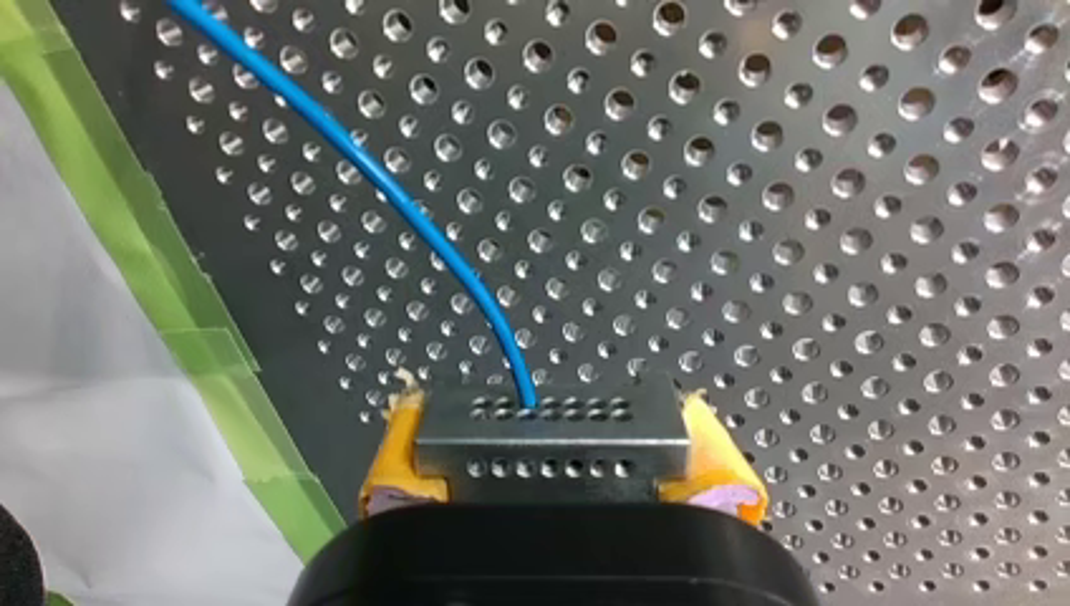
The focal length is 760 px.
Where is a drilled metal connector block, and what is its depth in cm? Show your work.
Pixel: (584, 448)
Endpoints: (416, 453), (686, 435)
Size in the image = √((686 - 416)² + (453 - 435)²) = 271 px
Actual size ≈ 4.0 cm
Distance from the camera = focal length × actual size / size in the image = 760 × 4.0 / 271 = 11.2 cm
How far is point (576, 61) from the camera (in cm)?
22.8
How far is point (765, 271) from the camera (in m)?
0.25
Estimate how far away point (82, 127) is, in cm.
28.7
